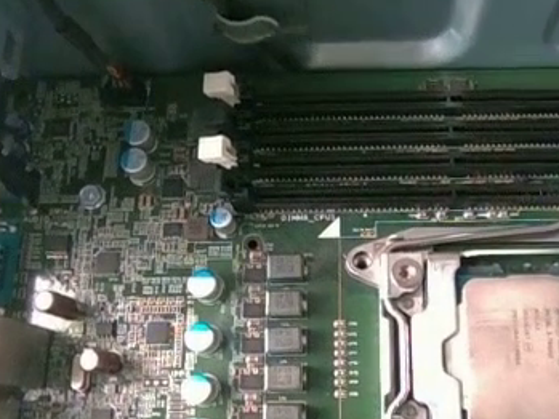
1. For this image, determine the depth of the metal-framed socket at pixel <401, 322>. (Unit: centimeters) Digits only.
17.1
2. Depth reading at the cpu at pixel <537, 355>, in centimeters? Digits only.
16.1
3. I'd like the distance from the camera to the spot at <277, 347>. (Unit: centimeters) Digits only.
17.3
4. How far is the spot at <423, 312> from the metal-framed socket at pixel <401, 322>, in centimeters? Digits only.
0.7
5. How far is it from the spot at <132, 213> over to the cpu at pixel <537, 355>, in centimeters? Digits only.
12.4
6. What distance separates the spot at <277, 347> from the spot at <36, 373>, in centimeters? Digits only.
6.7
